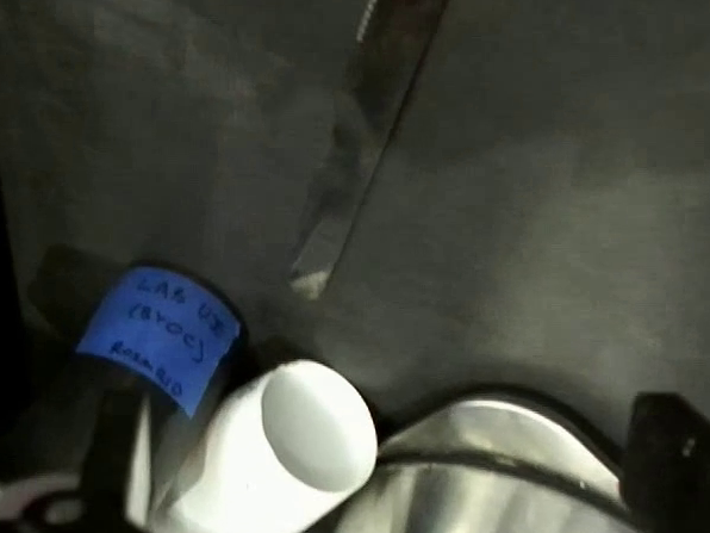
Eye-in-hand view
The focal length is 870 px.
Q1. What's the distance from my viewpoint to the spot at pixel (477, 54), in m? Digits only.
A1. 0.236

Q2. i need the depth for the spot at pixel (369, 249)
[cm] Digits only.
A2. 30.1

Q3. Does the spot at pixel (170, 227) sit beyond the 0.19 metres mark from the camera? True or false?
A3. True

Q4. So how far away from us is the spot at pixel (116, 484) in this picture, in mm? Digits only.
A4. 118

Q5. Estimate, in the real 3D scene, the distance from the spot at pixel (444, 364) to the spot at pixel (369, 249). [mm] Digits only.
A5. 58

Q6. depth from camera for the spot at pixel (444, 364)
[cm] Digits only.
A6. 33.0

